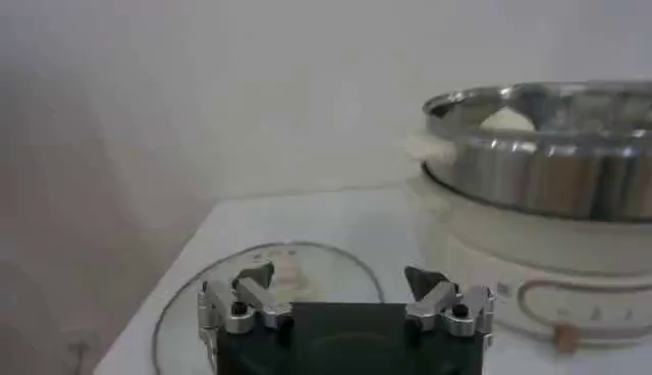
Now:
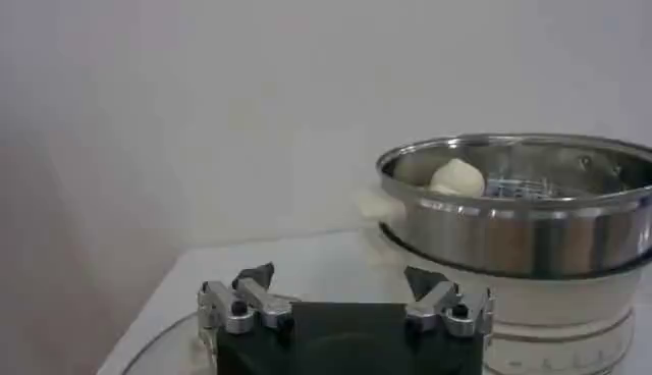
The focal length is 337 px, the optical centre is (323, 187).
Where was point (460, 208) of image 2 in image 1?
[515, 146]
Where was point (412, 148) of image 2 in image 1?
[460, 96]
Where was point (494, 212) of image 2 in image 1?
[553, 149]
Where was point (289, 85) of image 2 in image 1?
[331, 34]
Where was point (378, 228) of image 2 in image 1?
[421, 175]
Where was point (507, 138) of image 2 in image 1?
[568, 86]
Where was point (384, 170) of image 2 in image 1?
[432, 113]
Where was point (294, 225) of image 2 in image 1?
[331, 181]
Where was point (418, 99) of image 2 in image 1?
[466, 50]
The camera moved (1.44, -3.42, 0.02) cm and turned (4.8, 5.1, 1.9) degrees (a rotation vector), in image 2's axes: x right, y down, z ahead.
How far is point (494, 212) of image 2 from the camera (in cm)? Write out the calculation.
In image 1: (553, 149)
Lens distortion: small
Corrected for the turn = (553, 149) rotated by (-4.8, -5.1, -1.9) degrees = (509, 172)
Parallax in y = 172 - 212 = -40 px
Pixels from centre = 172 - 187 = -15 px
Depth = (focal length × move down - pixels from centre × move ahead) / parallax = (337 × (-3.42) - (-15) × 0.02) / (-40) = (-1152.54 - (-0.3)) / (-40) = -1152.24 / (-40) = 28.8 cm
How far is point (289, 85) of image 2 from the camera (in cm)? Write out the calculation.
In image 1: (331, 34)
Lens distortion: small
Corrected for the turn = (331, 34) rotated by (-4.8, -5.1, -1.9) degrees = (297, 67)
Parallax in y = 67 - 85 = -18 px
Pixels from centre = 67 - 187 = -120 px
Depth = (focal length × move down - pixels from centre × move ahead) / parallax = (337 × (-3.42) - (-120) × 0.02) / (-18) = (-1152.54 - (-2.4)) / (-18) = -1150.14 / (-18) = 63.9 cm
